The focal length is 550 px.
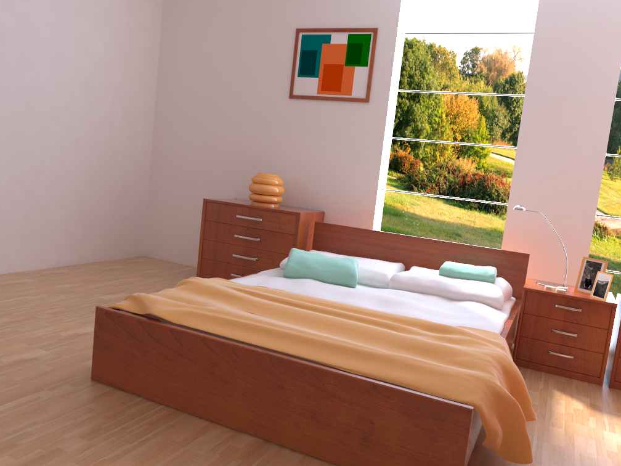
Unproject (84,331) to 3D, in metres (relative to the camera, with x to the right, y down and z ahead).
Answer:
(-1.12, 0.49, 2.70)

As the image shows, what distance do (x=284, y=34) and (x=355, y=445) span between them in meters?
3.32

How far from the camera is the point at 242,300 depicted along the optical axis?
7.56 feet

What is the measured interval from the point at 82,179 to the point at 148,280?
951 millimetres

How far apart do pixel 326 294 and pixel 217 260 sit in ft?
5.08

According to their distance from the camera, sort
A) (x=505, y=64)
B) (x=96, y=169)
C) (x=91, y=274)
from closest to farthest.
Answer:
(x=91, y=274)
(x=96, y=169)
(x=505, y=64)

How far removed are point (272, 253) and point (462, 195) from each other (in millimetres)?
2672

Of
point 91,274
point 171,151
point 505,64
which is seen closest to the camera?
point 91,274

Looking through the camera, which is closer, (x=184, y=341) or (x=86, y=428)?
(x=86, y=428)

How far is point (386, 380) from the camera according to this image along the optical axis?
1.66 metres

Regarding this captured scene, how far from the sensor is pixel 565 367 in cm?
282

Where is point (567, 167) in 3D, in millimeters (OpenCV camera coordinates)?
(1594, -408, 3393)

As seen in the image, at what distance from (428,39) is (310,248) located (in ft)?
9.85

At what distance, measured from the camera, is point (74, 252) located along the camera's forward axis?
417 centimetres

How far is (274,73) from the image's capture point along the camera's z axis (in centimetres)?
422

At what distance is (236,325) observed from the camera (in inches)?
78.1

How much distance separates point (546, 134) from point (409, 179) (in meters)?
2.45

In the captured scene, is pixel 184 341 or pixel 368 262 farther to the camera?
pixel 368 262

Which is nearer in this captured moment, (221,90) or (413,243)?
(413,243)

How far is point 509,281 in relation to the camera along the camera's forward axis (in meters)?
3.33

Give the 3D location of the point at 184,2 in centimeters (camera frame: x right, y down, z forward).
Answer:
(-105, -191, 454)

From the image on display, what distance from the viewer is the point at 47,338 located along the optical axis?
8.34ft

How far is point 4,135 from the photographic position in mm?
3524
